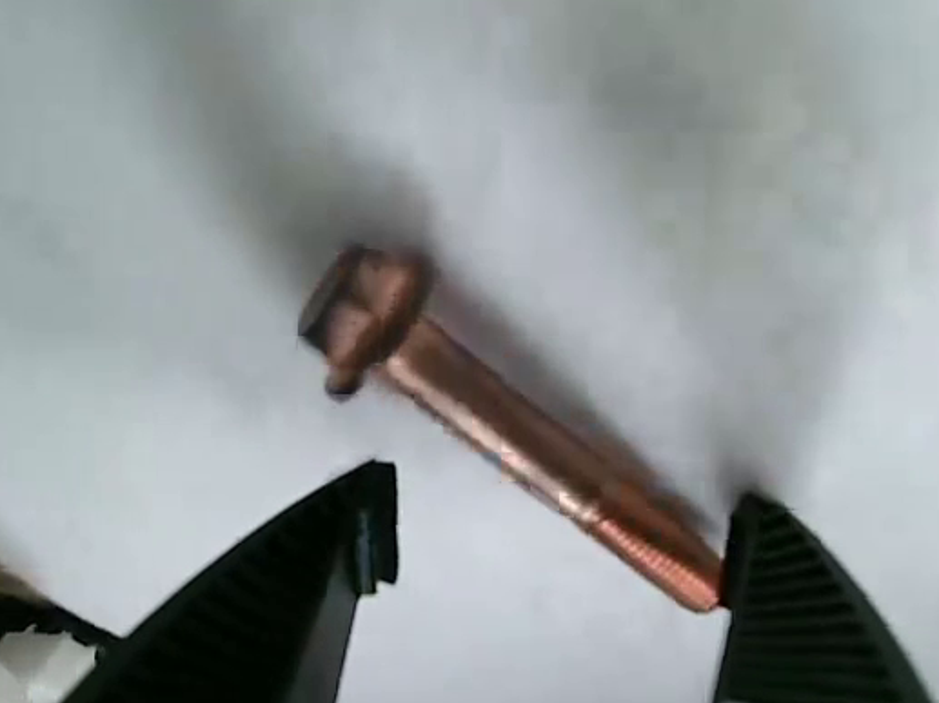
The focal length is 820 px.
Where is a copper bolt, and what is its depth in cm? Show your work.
Pixel: (498, 429)
Endpoints: (314, 289), (696, 517)
Apparent size = sqrt((696 - 314)**2 + (517 - 289)**2) = 445 px
Physical size ~ 6.5 cm
Distance from the camera = focal length * physical size / apparent size = 820 * 6.5 / 445 = 12.0 cm
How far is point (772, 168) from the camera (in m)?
0.084
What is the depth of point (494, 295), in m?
0.107
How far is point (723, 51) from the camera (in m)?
0.079
